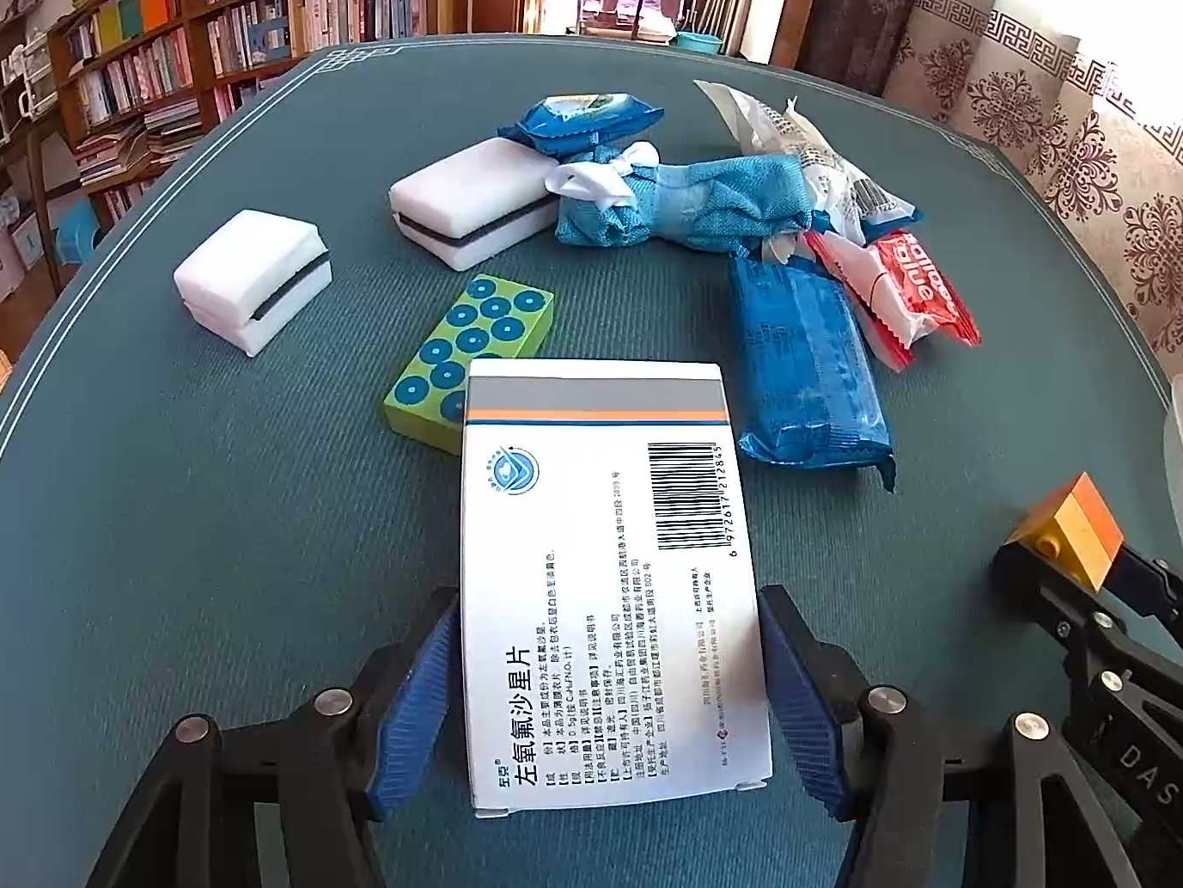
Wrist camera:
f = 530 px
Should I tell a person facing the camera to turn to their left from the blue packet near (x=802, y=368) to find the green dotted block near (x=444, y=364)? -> No.
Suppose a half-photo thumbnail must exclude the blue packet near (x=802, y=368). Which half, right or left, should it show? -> Left.
